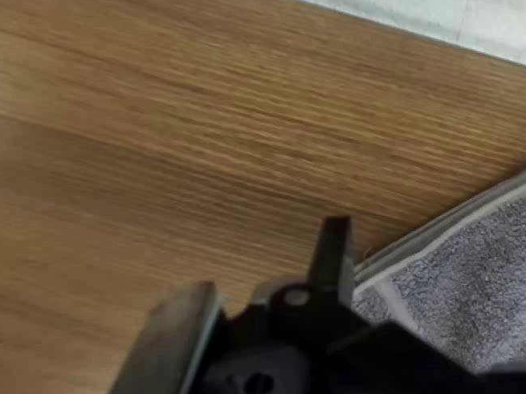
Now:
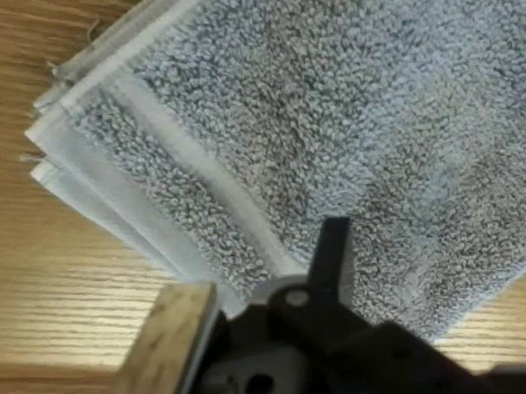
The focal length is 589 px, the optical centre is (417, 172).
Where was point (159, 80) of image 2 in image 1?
[404, 286]
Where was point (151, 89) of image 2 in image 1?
[399, 290]
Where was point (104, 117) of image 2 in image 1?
[371, 304]
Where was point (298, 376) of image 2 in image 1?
on the gripper
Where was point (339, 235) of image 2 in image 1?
on the gripper
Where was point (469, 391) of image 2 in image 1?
on the gripper
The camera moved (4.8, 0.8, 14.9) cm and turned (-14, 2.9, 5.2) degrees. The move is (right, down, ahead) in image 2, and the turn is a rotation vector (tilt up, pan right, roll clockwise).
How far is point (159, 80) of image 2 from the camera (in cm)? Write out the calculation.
Same point in image 1: (404, 286)
Lens distortion: small
Without the rotation = (404, 286) rotated by (14, -2.9, -5.2) degrees = (378, 143)
Shift in x = 378 − 159 = 219 px
Pixels from centre = 378 − 417 = -39 px
Depth = (focal length × move right − pixels from centre × move ahead) ÷ shift = (589 × 4.8 − (-39) × 14.9) ÷ 219 = (2827.2 − (-581.1)) ÷ 219 = 3408.3 ÷ 219 = 15.6 cm
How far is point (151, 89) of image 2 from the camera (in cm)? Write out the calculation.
Same point in image 1: (399, 290)
Lens distortion: small
Without the rotation = (399, 290) rotated by (14, -2.9, -5.2) degrees = (374, 147)
Shift in x = 374 − 151 = 223 px
Pixels from centre = 374 − 417 = -43 px
Depth = (focal length × move right − pixels from centre × move ahead) ÷ shift = (589 × 4.8 − (-43) × 14.9) ÷ 223 = (2827.2 − (-640.7)) ÷ 223 = 3467.9 ÷ 223 = 15.6 cm
